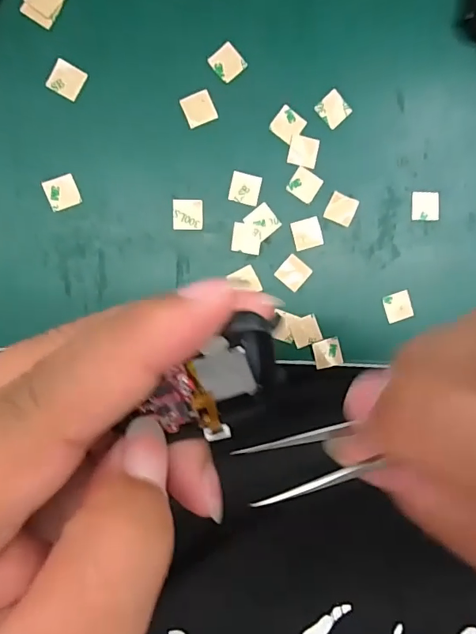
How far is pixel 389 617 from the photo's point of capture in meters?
0.182

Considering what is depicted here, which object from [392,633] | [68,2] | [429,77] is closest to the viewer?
[392,633]

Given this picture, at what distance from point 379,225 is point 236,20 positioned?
0.425 feet

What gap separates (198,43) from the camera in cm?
23.8

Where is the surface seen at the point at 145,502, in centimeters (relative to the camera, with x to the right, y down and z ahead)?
(-2.1, 4.2, 10.6)

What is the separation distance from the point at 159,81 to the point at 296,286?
0.413ft

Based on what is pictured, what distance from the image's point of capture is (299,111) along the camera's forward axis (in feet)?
0.811

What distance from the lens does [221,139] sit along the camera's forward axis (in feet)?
0.799

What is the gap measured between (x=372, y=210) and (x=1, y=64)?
0.200 m

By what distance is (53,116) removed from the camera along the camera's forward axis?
0.760 feet

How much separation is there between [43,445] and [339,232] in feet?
0.665

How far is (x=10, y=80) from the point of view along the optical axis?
0.744 feet

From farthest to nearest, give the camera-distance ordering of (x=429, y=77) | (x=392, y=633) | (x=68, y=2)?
(x=429, y=77), (x=68, y=2), (x=392, y=633)

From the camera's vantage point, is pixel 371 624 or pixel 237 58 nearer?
pixel 371 624

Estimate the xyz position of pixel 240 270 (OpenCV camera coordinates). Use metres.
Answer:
(0.001, -0.025, 0.248)

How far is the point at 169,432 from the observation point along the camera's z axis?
130 millimetres

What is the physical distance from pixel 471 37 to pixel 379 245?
0.401 feet

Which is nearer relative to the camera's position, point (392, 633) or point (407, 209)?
point (392, 633)

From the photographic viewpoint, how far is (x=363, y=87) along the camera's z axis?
250 millimetres

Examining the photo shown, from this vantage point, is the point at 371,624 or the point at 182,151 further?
the point at 182,151

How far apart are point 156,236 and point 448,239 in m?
0.161

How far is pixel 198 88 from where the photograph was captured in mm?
240

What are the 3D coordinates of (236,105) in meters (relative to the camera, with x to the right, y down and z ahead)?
(-0.001, -0.110, 0.243)
